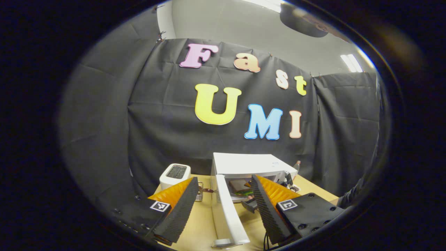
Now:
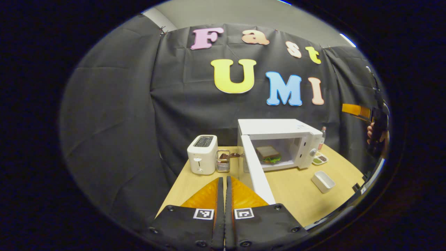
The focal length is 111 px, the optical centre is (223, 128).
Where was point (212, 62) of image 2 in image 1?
[197, 86]
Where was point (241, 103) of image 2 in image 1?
[219, 134]
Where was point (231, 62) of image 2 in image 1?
[216, 89]
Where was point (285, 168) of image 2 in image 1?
hidden
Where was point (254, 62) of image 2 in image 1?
[239, 92]
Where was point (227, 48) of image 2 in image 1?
[215, 71]
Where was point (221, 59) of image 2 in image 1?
[206, 83]
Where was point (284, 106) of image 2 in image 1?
[261, 139]
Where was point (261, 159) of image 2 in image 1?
[233, 193]
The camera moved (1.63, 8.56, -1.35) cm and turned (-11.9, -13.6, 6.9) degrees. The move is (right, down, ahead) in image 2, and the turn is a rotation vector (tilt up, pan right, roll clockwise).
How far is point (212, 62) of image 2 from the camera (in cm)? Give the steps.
In image 1: (197, 86)
Lens distortion: too large to triangulate
Depth: about 70.6 cm
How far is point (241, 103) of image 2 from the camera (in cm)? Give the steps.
In image 1: (219, 134)
Lens distortion: small
Corrected for the turn = (219, 134) rotated by (11.9, 13.6, -6.9) degrees = (245, 109)
Disparity in y = 109 - 103 = 6 px, too small to triangulate
Depth: about 79.6 cm
